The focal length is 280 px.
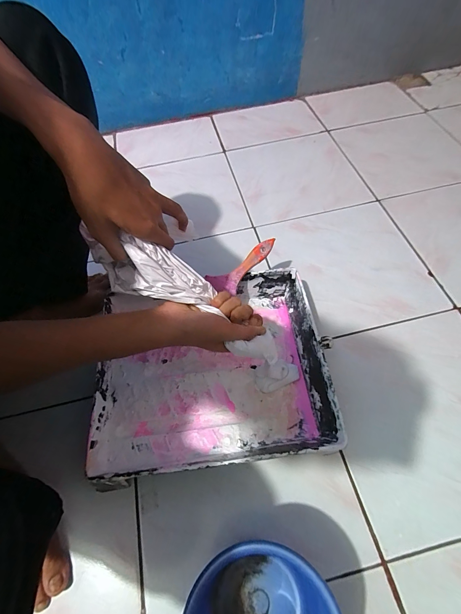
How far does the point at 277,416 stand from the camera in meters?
0.441

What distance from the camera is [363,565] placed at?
1.149 feet

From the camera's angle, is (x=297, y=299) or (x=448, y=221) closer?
(x=297, y=299)

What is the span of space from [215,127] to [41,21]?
624 millimetres

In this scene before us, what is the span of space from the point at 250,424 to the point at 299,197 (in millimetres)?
536

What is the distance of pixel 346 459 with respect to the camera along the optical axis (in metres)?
0.412

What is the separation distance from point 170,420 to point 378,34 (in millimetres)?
1165

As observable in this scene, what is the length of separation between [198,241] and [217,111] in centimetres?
51.4

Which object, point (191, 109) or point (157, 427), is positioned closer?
point (157, 427)

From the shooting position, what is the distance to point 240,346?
352 millimetres

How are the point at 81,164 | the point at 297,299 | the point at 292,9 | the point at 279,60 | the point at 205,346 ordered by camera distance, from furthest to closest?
the point at 279,60 → the point at 292,9 → the point at 297,299 → the point at 205,346 → the point at 81,164

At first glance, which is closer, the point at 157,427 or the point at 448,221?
the point at 157,427

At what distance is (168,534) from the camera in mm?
377

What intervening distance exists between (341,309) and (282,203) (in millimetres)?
306

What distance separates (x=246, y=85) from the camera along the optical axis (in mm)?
836

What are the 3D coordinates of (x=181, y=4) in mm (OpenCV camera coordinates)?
(-113, -699, 663)

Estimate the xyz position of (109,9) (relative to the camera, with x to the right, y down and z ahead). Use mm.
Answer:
(-273, -672, 648)

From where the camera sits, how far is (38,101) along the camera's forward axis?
0.239 m

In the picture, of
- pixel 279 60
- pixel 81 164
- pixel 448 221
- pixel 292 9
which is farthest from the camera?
pixel 279 60

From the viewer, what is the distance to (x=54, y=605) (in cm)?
34.9

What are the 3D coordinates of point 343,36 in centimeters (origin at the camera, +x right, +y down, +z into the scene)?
(31.9, -76.6, 81.6)

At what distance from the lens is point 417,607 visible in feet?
1.084

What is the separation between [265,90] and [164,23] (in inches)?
12.32
